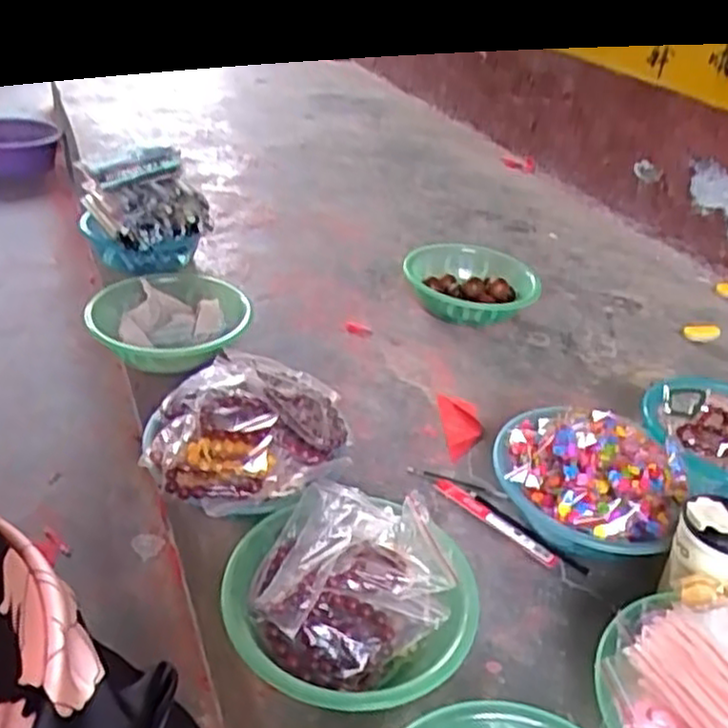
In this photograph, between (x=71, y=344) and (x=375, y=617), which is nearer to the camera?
(x=375, y=617)

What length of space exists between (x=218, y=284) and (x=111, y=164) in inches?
12.95

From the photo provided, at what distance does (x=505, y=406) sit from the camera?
1.092 meters

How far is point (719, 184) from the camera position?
4.944ft

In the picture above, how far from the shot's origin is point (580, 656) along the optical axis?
28.98 inches

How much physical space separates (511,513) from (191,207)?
83.8 cm

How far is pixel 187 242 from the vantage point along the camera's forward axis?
144.5cm

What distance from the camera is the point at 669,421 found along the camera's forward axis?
0.969m

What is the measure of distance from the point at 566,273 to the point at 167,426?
1.033 metres

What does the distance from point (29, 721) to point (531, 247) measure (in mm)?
1648

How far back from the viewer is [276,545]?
2.510 feet

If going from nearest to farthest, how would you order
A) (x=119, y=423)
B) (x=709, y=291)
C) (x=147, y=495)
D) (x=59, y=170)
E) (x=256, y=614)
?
(x=256, y=614) → (x=147, y=495) → (x=119, y=423) → (x=709, y=291) → (x=59, y=170)

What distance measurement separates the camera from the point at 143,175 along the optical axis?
133.8 cm

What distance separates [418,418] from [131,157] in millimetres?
734

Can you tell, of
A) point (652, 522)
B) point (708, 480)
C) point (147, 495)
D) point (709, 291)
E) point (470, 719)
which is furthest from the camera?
point (709, 291)

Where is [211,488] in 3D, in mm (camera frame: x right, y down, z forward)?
(-165, 134, 800)

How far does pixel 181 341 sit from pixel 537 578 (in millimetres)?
629

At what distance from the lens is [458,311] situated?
4.287 ft

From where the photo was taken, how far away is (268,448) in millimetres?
815

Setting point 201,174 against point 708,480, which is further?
point 201,174

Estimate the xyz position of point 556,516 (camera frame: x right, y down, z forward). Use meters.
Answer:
(0.215, 0.172, 0.833)

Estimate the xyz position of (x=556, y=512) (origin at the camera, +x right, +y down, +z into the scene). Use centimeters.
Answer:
(21.5, 16.6, 83.1)

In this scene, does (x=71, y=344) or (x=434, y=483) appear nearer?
(x=434, y=483)
